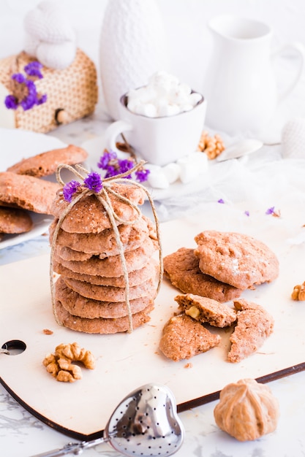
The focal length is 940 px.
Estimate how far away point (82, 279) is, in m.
0.616
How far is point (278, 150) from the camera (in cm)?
84.8
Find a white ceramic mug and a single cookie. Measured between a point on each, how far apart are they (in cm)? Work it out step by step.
White ceramic mug: at (158, 133), depth ≈ 77.5 cm
Single cookie: at (110, 280), depth ≈ 61.2 cm
Difference across the image ≈ 11.7 cm
Depth difference = 77.5 - 61.2 = 16.3 cm
Straight-line distance = √(difference across the image² + depth difference²) = √(11.7² + 16.3²) = 20.1 cm
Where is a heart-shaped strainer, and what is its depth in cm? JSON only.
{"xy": [138, 426], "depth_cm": 55.3}
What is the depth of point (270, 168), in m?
0.791
